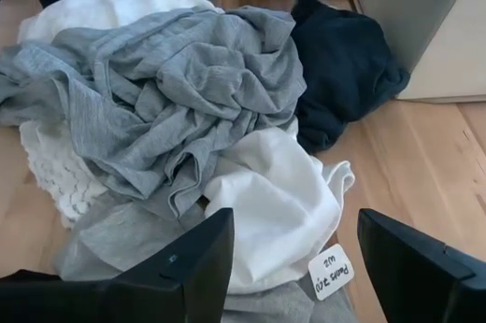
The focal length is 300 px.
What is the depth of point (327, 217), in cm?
24.4
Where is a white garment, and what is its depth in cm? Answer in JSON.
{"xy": [273, 182], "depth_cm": 25.7}
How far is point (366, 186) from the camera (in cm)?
34.1
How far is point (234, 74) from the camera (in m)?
0.272
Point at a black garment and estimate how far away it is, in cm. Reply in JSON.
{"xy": [356, 77], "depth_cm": 33.6}
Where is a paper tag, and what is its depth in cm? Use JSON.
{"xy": [331, 269], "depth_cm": 27.5}
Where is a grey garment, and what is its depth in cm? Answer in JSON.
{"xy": [163, 85], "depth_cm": 27.1}
